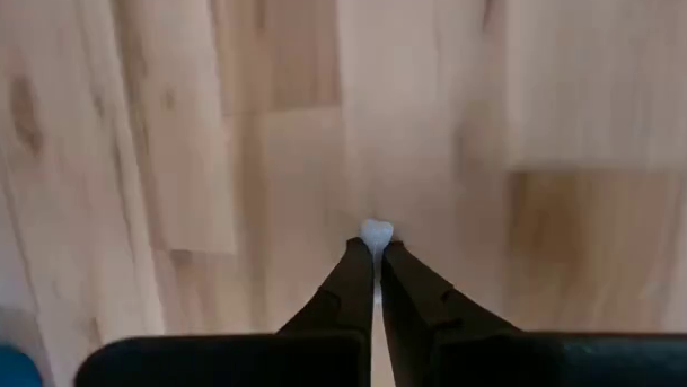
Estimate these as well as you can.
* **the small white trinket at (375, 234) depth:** 4 in
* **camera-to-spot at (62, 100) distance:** 6 in
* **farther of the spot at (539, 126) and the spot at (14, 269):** the spot at (14, 269)
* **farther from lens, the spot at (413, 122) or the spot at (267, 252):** the spot at (267, 252)
